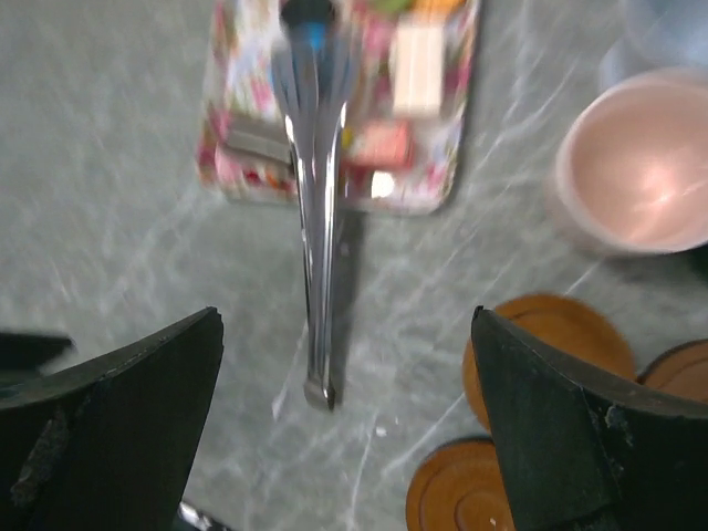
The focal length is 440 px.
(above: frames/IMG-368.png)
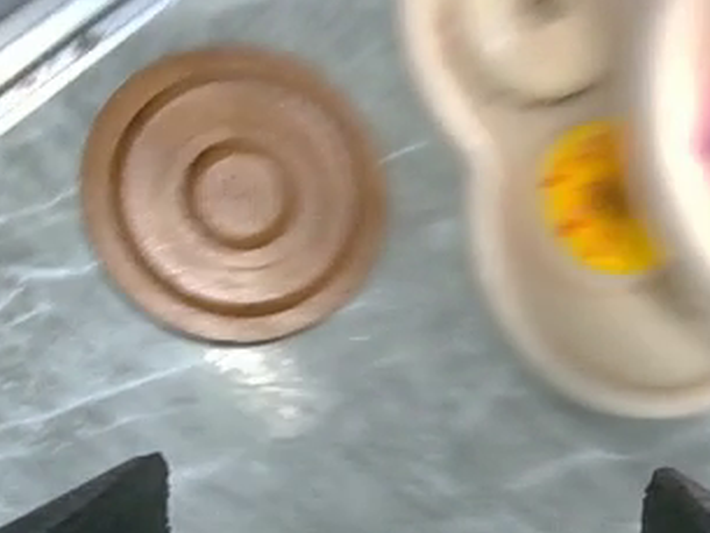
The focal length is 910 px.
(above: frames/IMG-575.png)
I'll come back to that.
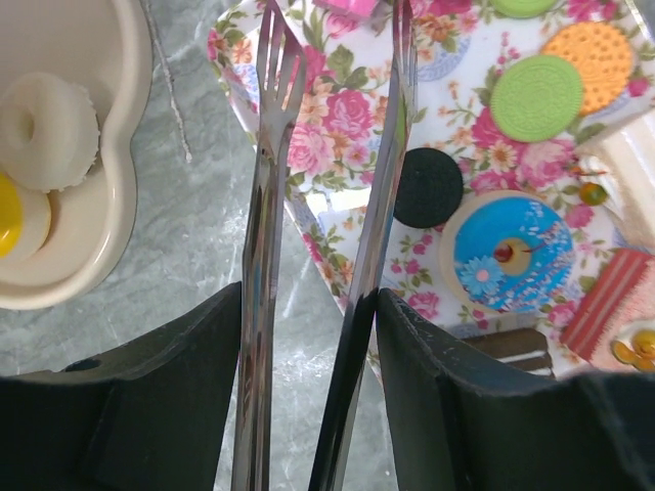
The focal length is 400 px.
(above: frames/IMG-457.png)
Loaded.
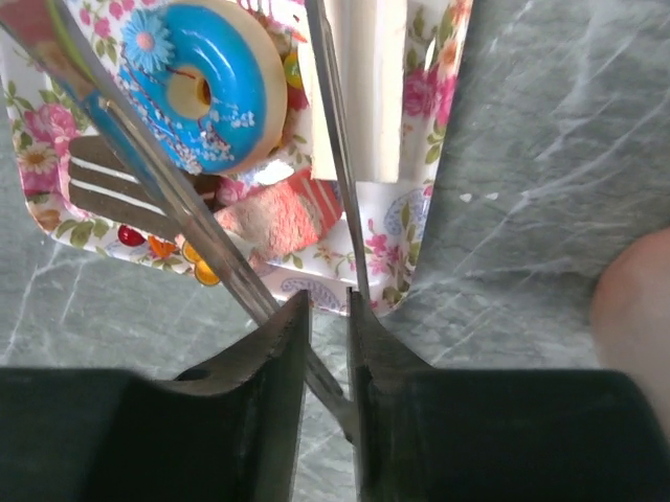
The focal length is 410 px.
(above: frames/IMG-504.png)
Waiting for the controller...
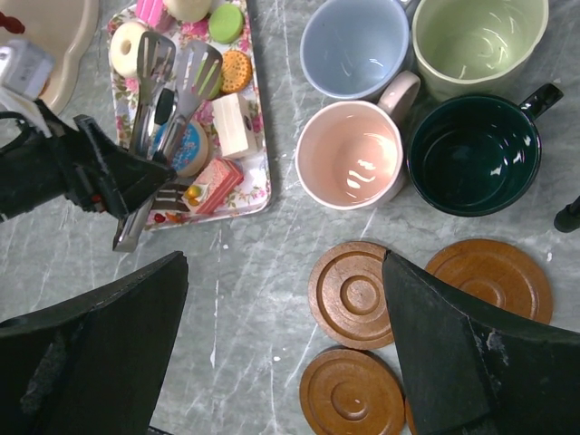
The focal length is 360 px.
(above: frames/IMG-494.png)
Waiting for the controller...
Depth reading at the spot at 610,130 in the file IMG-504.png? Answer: 6.1 inches
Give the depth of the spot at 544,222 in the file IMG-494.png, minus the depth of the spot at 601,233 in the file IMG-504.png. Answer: 5.6 inches
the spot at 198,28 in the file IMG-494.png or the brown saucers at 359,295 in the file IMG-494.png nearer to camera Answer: The brown saucers at 359,295 in the file IMG-494.png
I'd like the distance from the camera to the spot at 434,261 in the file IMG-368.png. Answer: 12.8 inches
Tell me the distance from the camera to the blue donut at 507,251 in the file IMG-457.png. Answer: 8.2 inches
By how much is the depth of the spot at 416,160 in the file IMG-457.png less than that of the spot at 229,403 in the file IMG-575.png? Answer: 4.5 inches
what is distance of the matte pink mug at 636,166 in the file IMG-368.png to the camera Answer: 10.6 inches
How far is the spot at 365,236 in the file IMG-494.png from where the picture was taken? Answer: 14.5 inches
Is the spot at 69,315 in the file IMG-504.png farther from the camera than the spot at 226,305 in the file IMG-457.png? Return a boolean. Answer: True
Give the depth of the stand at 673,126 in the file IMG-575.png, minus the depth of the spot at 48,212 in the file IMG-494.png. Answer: -12.2 inches
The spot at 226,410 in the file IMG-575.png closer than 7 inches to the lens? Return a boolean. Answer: False
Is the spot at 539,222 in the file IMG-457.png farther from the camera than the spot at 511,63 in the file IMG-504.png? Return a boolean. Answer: True
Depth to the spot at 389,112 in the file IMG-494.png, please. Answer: 11.2 inches
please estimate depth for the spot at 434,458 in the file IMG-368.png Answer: 12.2 inches
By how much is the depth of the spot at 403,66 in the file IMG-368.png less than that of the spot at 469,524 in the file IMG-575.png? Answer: 1.9 inches
